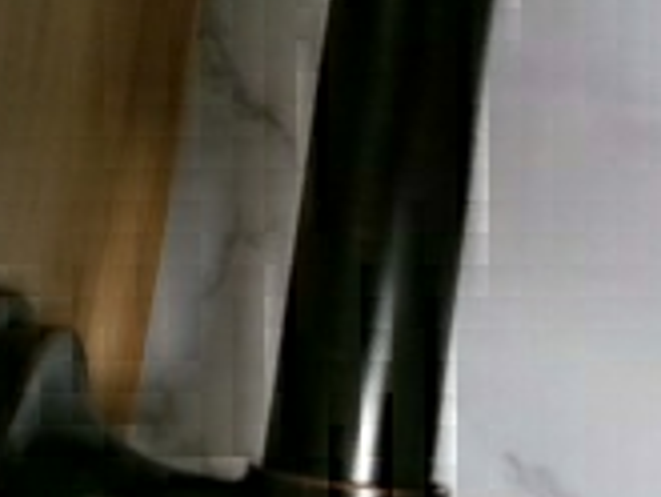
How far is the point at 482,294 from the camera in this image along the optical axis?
0.796ft

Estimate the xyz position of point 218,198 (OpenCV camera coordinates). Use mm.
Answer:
(-22, -10, 242)

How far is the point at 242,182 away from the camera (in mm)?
242

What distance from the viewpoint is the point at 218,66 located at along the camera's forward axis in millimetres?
245

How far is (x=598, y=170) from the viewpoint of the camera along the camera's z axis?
24.4 cm

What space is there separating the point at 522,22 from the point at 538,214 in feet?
0.129

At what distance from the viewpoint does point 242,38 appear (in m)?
0.245

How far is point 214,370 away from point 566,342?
6.9cm

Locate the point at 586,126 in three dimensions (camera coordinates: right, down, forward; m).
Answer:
(0.051, -0.024, 0.245)

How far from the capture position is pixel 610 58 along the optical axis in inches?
9.69

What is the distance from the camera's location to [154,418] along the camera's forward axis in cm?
24.0

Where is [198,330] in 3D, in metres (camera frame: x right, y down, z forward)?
(-0.026, 0.016, 0.241)

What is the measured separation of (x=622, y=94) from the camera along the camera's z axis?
24.5cm

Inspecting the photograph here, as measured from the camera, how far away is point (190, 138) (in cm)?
24.3
